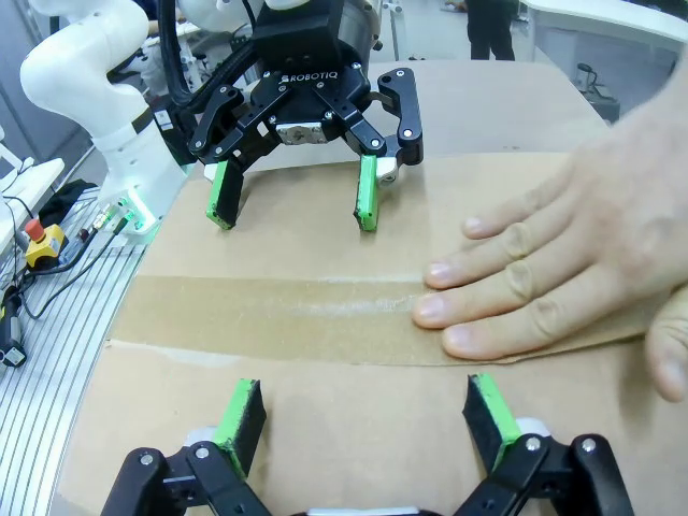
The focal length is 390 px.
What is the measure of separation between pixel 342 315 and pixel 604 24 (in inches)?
56.23

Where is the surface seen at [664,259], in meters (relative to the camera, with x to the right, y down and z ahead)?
(0.116, -0.002, 0.106)

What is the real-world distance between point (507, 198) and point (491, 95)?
0.394 m

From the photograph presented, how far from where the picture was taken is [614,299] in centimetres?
12.6

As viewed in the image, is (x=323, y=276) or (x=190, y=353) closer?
(x=190, y=353)

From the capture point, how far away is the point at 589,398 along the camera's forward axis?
0.414ft

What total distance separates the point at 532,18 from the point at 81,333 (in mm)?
1503

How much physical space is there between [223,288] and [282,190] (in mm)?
97

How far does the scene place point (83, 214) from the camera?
0.738 meters

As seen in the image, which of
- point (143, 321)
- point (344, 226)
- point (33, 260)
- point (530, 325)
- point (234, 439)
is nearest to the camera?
point (234, 439)

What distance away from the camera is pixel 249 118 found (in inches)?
9.30

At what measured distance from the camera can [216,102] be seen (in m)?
0.249

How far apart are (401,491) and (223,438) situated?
0.209 feet

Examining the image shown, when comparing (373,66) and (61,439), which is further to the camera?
(373,66)

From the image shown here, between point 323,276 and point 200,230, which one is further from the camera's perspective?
point 200,230

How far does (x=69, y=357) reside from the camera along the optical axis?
0.489 meters

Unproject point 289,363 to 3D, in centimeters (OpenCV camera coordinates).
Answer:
(-2.5, 4.4, 16.9)

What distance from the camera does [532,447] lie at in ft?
0.292

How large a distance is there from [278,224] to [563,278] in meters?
0.168

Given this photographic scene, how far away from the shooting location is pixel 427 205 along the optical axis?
23.2 centimetres

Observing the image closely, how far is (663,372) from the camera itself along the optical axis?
0.098 metres

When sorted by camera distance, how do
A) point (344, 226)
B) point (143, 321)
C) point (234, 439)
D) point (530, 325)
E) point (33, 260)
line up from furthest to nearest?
1. point (33, 260)
2. point (344, 226)
3. point (143, 321)
4. point (530, 325)
5. point (234, 439)

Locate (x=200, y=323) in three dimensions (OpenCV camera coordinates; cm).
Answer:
(-7.1, 2.8, 18.0)
